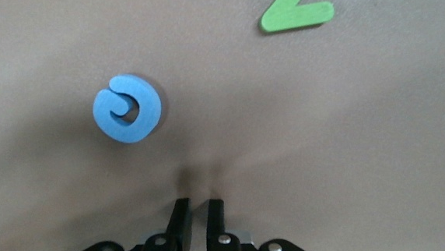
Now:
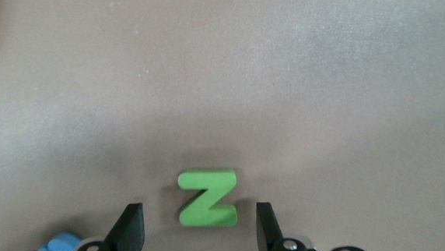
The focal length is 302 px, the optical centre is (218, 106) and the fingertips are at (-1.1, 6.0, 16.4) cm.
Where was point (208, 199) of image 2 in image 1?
out of view
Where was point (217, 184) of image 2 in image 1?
out of view
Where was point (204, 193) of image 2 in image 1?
out of view
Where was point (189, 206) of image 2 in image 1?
[272, 5]
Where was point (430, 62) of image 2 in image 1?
out of view
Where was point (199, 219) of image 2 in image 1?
[286, 19]
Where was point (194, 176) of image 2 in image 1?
out of view
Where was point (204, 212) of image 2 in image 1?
[292, 9]
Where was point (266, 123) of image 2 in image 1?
out of view
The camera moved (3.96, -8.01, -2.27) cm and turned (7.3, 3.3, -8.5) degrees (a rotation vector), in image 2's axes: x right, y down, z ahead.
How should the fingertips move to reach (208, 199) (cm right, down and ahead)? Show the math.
Same point in image 1: out of view, so can't triangulate
Depth: about 16.2 cm
Right of the camera = (x - centre x) * depth / focal length = (208 - 218) * 16.2 / 302 = -0.5 cm
Down from the camera = (y - centre y) * depth / focal length = (199 - 106) * 16.2 / 302 = 5.0 cm
From the fingertips = (right, down, depth) - fingertips = (-0.5, 5.0, 16.2) - (-1.1, 6.0, 16.4) = (0.6, -1.0, -0.2) cm
If I closed now, would that point be between the fingertips? yes
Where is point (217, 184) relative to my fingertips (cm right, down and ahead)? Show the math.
Same point in image 1: out of view, so can't triangulate
Depth: about 16.1 cm
Right of the camera = (x - centre x) * depth / focal length = (217 - 218) * 16.1 / 302 = -0.1 cm
Down from the camera = (y - centre y) * depth / focal length = (184 - 106) * 16.1 / 302 = 4.2 cm
From the fingertips = (right, down, depth) - fingertips = (-0.1, 4.2, 16.1) - (-1.1, 6.0, 16.4) = (1.0, -1.8, -0.3) cm
If I closed now, would that point be between the fingertips? no
